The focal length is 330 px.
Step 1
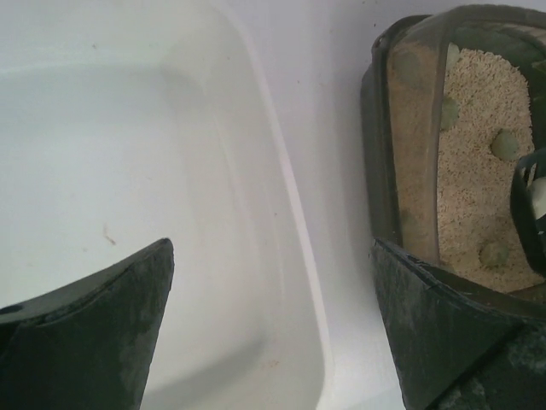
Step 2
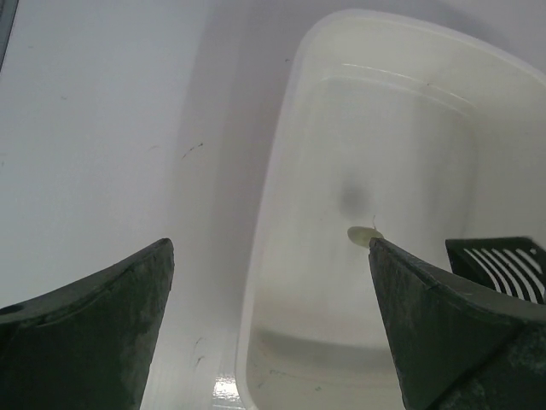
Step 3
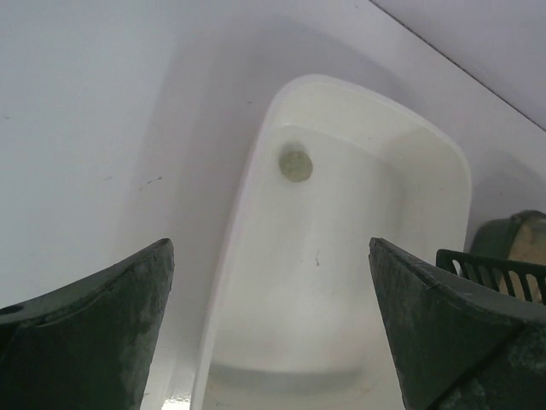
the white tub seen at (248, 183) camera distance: 27.2 centimetres
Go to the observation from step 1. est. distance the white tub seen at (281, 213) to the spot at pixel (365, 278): 14.5 centimetres
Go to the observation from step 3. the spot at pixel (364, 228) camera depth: 41.9 centimetres
